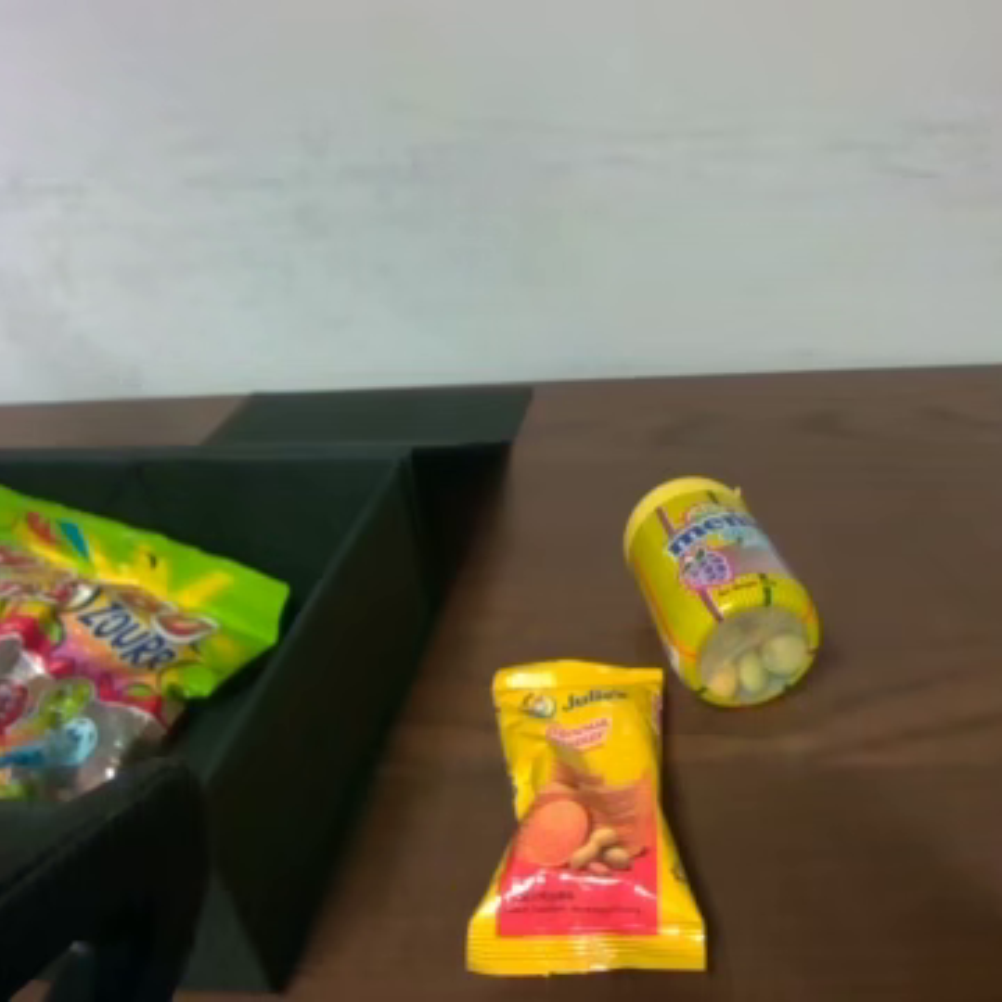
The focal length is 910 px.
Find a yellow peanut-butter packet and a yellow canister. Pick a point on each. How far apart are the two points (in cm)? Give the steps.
Yellow peanut-butter packet: at (588, 908), depth ≈ 24.9 cm
Yellow canister: at (730, 602), depth ≈ 31.1 cm
Offset in the image plane ≈ 9.0 cm
Depth offset = 31.1 - 24.9 = 6.2 cm
Straight-line distance = sqrt(offset in the image plane^2 + depth offset^2) = sqrt(9.0^2 + 6.2^2) = 10.9 cm
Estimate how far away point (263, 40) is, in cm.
52.1
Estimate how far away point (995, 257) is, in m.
0.568
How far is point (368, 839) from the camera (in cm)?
29.9
